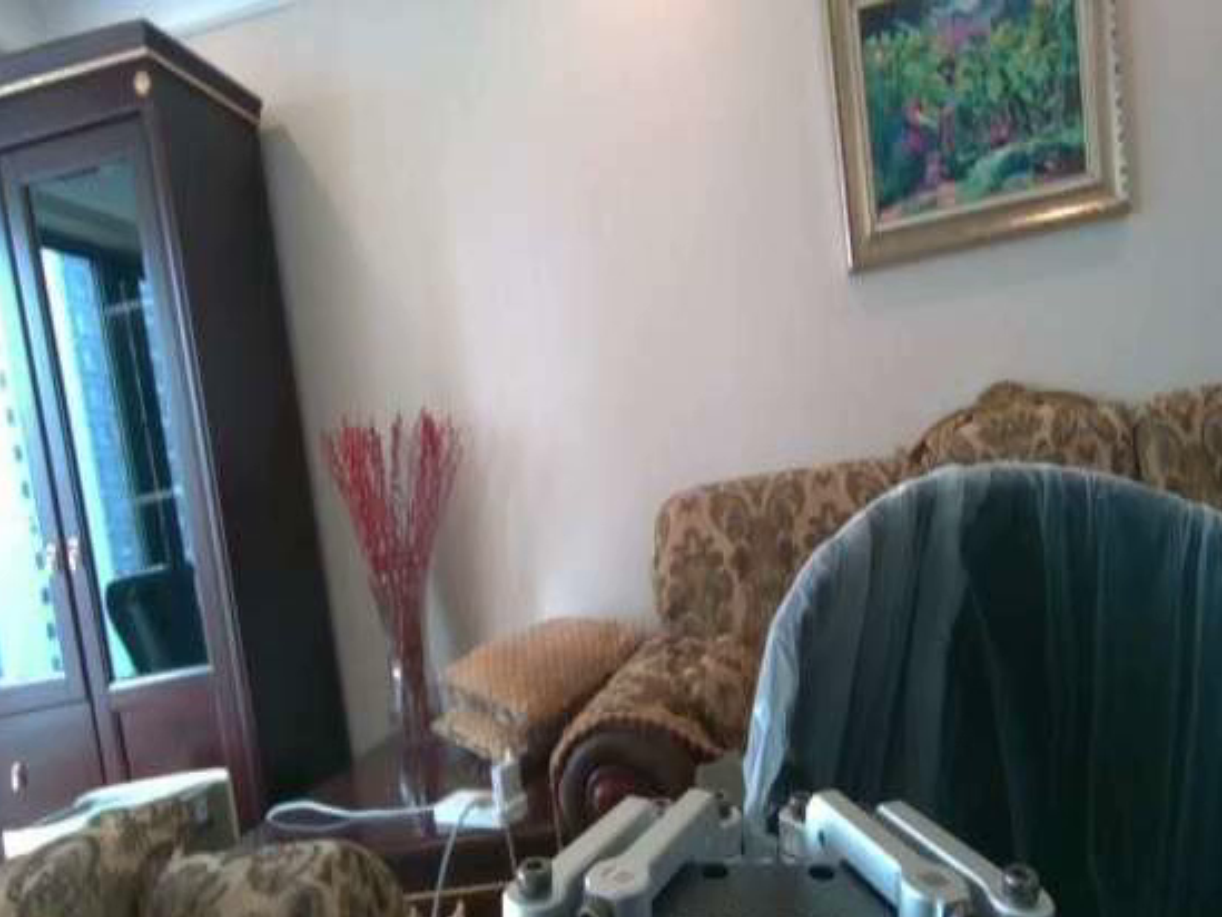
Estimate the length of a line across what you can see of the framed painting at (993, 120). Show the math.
Actual size ≈ 78.7 cm
Edge pixels: (839, 135), (1121, 108)
Apparent size = √((1121 - 839)² + (135 - 108)²) = 283 px
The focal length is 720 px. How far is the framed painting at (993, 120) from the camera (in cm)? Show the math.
Distance from the camera = focal length × actual size / apparent size = 720 × 78.7 / 283 = 200.2 cm
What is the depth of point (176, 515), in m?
2.013
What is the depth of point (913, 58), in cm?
208.8
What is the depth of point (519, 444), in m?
2.277
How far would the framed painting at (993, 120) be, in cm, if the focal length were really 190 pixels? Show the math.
Distance from the camera = focal length × actual size / apparent size = 190 × 78.7 / 283 = 52.8 cm
